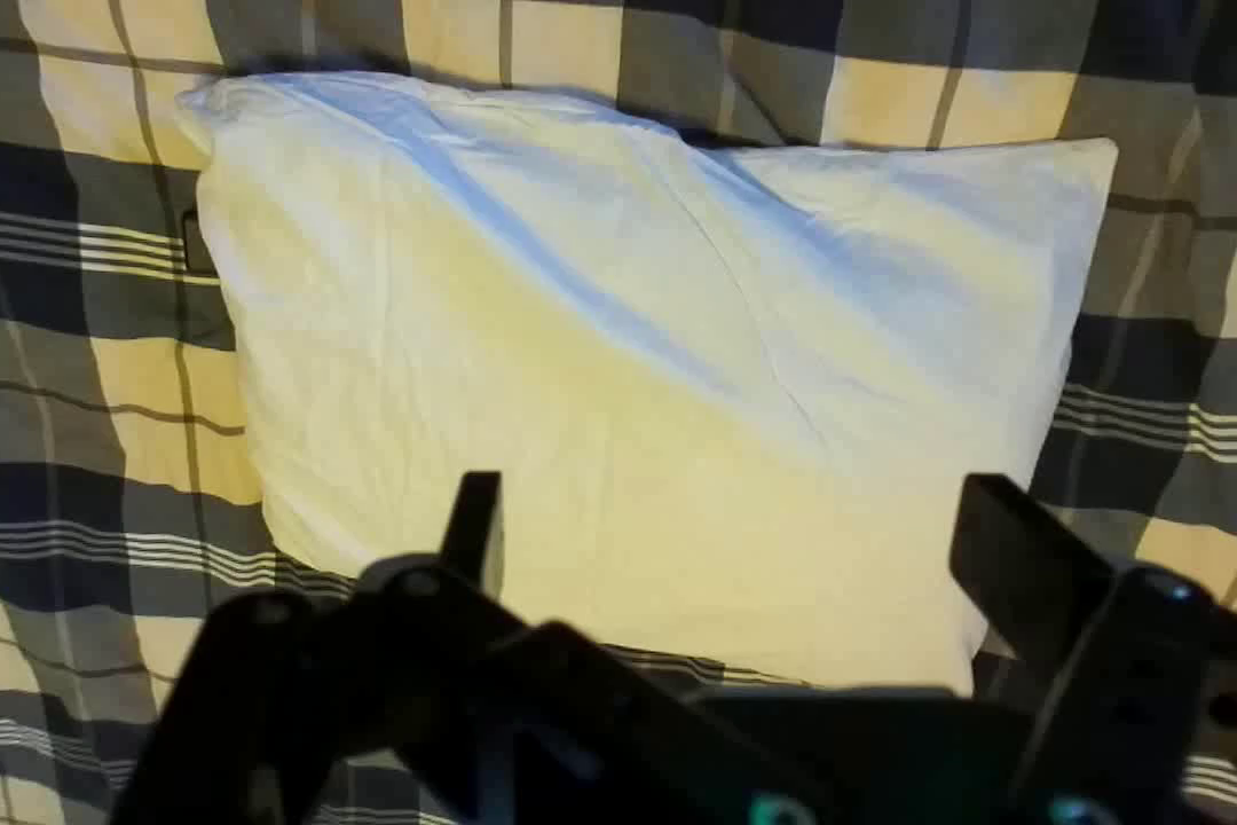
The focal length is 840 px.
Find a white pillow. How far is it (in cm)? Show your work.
Location: (734, 339)
Edge pixels: (238, 346), (1049, 419)
Span in pixels = √((1049 - 238)² + (419 - 346)²) = 814 px
Real span ≈ 59.2 cm
Depth = focal length × real span / span in pixels = 840 × 59.2 / 814 = 61.1 cm
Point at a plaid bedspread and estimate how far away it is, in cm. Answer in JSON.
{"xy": [37, 462], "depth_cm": 83.5}
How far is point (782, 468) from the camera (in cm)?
58.5
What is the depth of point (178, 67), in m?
0.637
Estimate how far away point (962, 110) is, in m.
0.550
